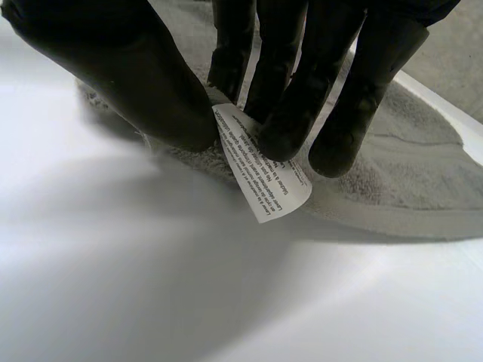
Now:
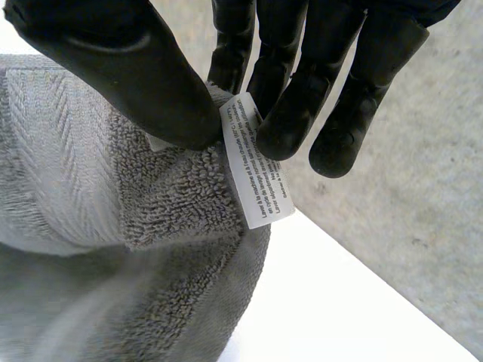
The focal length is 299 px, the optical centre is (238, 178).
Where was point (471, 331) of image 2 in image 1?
out of view
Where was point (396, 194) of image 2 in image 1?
out of view
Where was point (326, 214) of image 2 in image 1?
out of view
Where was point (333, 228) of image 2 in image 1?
out of view
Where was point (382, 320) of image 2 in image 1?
out of view
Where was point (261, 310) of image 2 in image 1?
out of view
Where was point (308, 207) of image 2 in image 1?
out of view
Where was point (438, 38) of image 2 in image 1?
out of view
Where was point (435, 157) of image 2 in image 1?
out of view
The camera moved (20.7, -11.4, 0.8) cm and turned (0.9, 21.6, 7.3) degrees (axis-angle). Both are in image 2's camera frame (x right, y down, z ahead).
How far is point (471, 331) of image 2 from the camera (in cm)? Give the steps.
Match in image 1: out of view, so can't triangulate
Estimated depth ~ 54.6 cm
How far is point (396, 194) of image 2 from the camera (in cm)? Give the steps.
Match in image 1: out of view, so can't triangulate
Estimated depth ~ 57.1 cm
